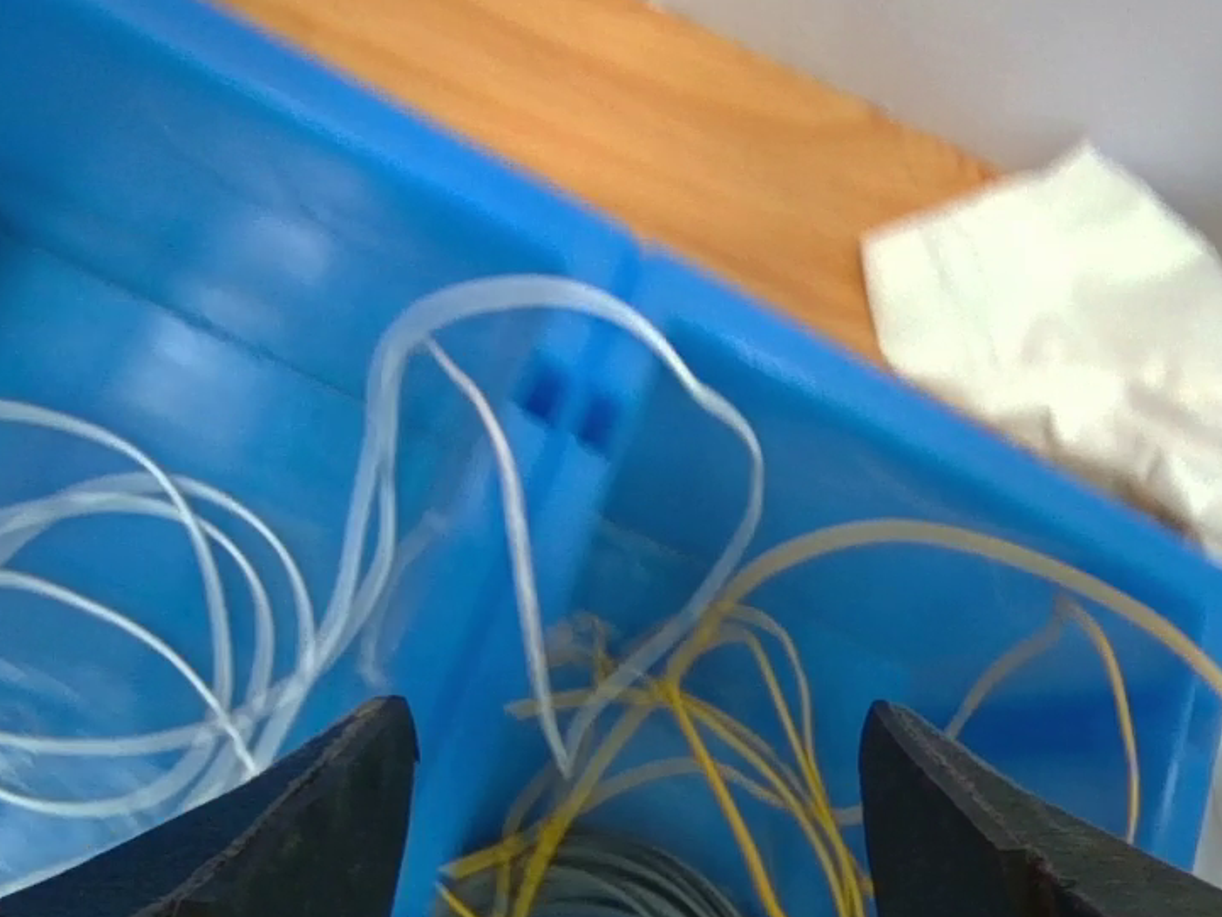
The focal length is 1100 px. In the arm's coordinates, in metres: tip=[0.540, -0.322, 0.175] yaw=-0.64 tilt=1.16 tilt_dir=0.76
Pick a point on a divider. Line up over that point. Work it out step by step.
Divider: at (560, 409)
Spot straight below the gripper: (434, 799)
Gap right in the picture: about -0.002 m
Gap up in the picture: about 0.062 m
Picture right, in the arm's axes = (cos(yaw), sin(yaw)) = (cos(-0.64), sin(-0.64)) = (0.802, -0.597)
Picture up, in the arm's axes = (-sin(yaw), cos(yaw)) = (0.597, 0.802)
Move = gap right * picture right + gap up * picture up = -0.002 * (0.802, -0.597) + 0.062 * (0.597, 0.802) = (0.035, 0.051) m
New position = tip + move = (0.540, -0.322) + (0.035, 0.051) = (0.575, -0.271) m
Length of the move = sqrt(0.035^2 + 0.051^2) = 0.062 m
Already lined up (within 0.02 m)? 0.062 >= 0.02, so no
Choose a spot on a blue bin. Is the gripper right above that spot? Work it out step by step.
Blue bin: at (910, 407)
Spot straight below the gripper: (434, 799)
Gap right in the picture: about 0.070 m
Gap up in the picture: about 0.073 m
Picture right, in the arm's axes = (cos(yaw), sin(yaw)) = (cos(-0.64), sin(-0.64)) = (0.802, -0.597)
Picture up, in the arm's axes = (-sin(yaw), cos(yaw)) = (0.597, 0.802)
Move = gap right * picture right + gap up * picture up = 0.070 * (0.802, -0.597) + 0.073 * (0.597, 0.802) = (0.100, 0.017) m
New position = tip + move = (0.540, -0.322) + (0.100, 0.017) = (0.640, -0.305) m
Length of the move = sqrt(0.100^2 + 0.017^2) = 0.101 m
Lined up (within 0.02 m)? 0.101 >= 0.02, so no
